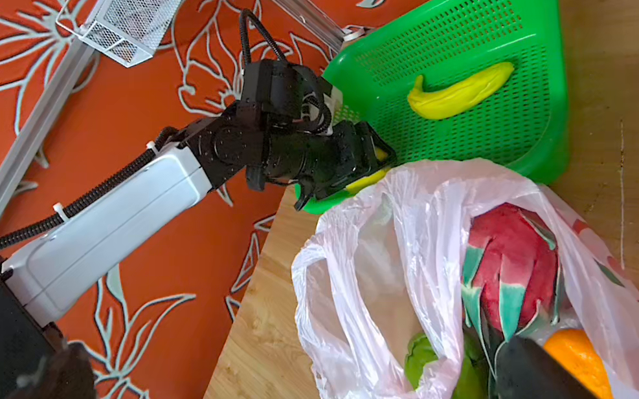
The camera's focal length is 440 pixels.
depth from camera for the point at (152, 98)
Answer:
28.4 inches.
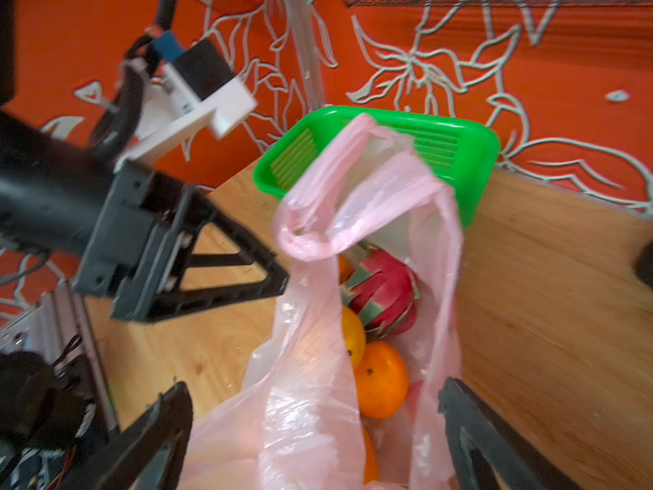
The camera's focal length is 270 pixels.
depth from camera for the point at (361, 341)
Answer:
11.5 inches.
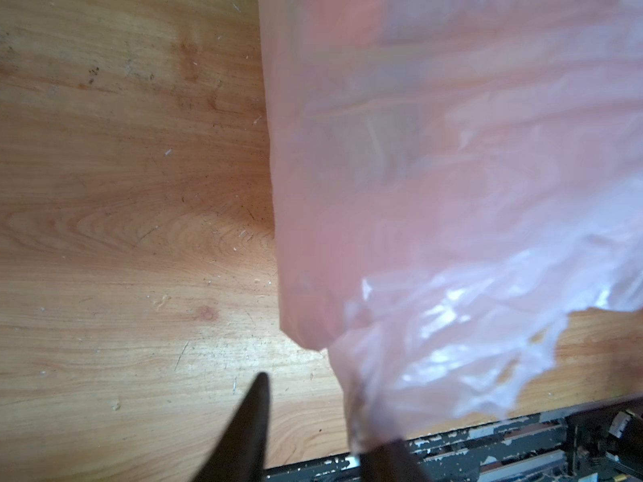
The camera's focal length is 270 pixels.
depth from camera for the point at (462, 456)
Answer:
11.7 inches.
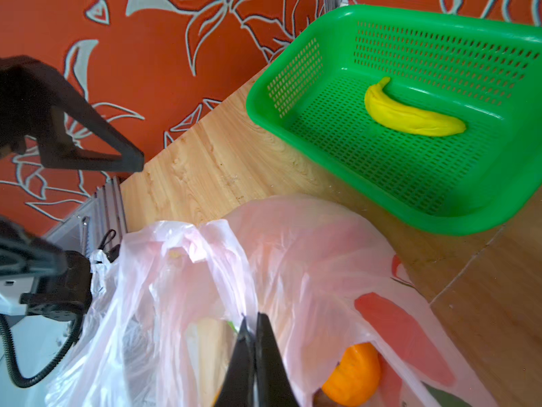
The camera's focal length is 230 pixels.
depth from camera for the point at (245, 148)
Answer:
19.0 inches.
